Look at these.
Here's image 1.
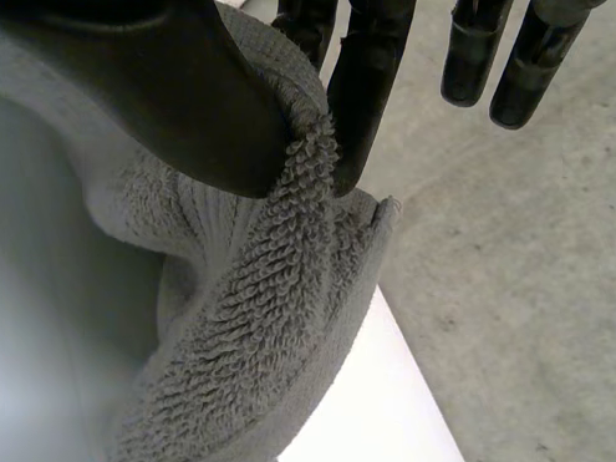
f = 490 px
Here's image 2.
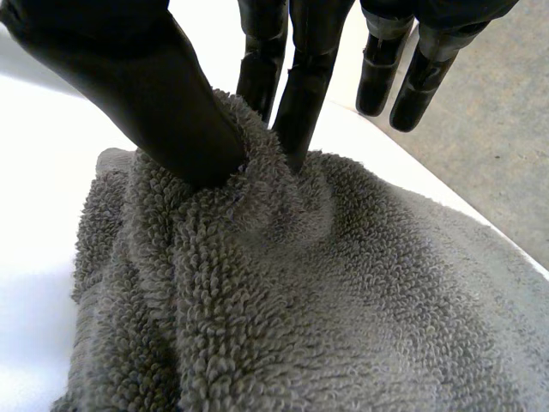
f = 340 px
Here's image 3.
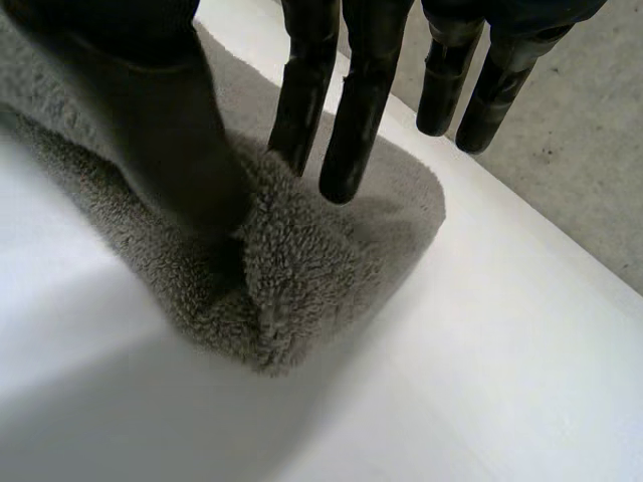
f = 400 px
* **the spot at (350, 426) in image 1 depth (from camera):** 52.4 cm
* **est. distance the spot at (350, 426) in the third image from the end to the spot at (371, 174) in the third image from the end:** 44.5 cm
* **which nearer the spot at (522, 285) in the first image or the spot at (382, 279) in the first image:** the spot at (522, 285) in the first image
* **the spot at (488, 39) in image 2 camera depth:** 68.3 cm
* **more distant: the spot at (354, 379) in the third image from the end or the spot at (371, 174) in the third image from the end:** the spot at (371, 174) in the third image from the end
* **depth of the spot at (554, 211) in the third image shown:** 60.8 cm
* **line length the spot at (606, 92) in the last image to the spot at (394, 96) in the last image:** 31.7 cm
